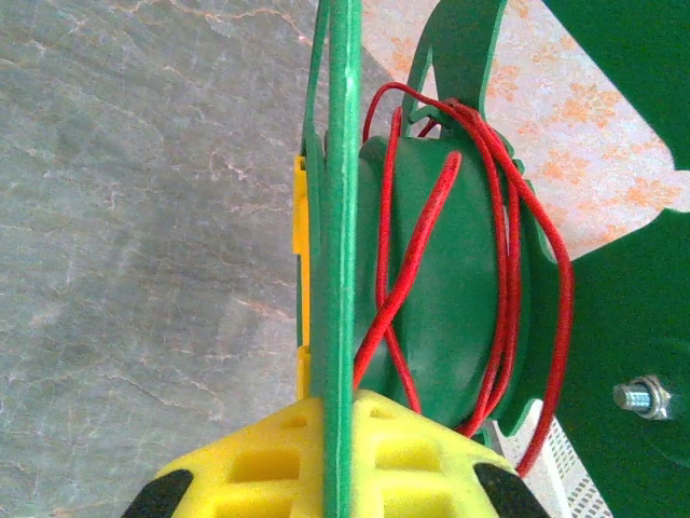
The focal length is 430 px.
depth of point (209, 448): 7.0 centimeters
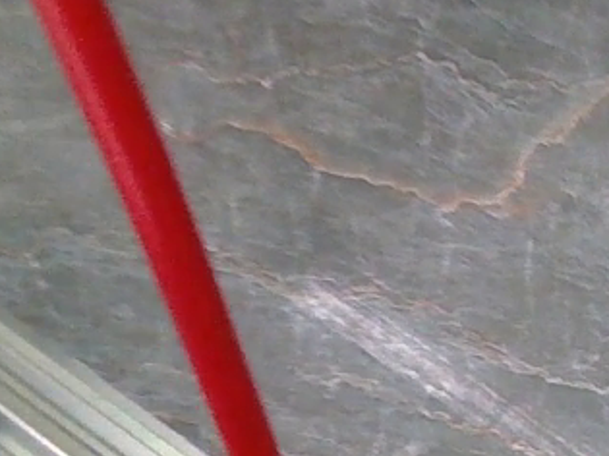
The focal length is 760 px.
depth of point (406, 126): 21.7 centimeters
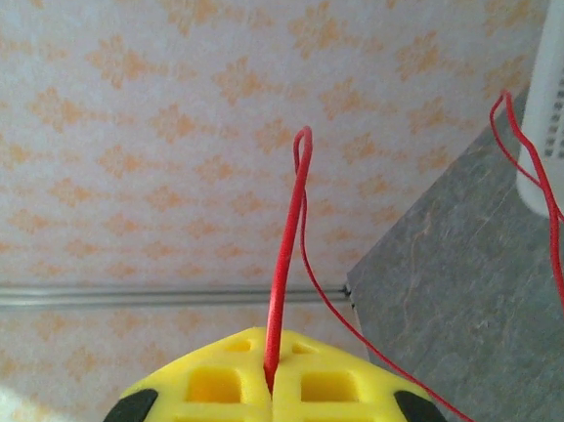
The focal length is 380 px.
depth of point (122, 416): 5.8 centimeters
